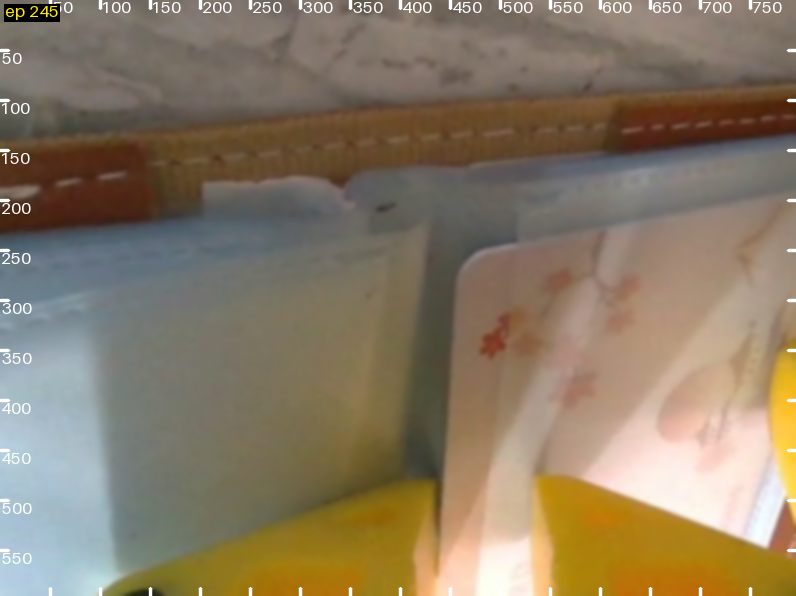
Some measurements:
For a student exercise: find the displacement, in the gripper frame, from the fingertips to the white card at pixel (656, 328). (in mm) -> 20 millimetres right, 24 millimetres up, 5 millimetres forward
